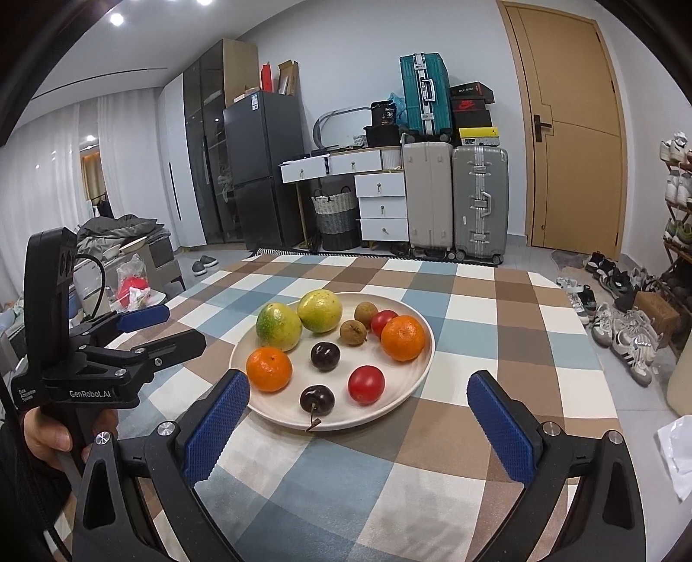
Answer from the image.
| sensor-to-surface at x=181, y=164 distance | 2.24 m |
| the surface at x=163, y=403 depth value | 0.21 m |
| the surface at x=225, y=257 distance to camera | 2.28 m |
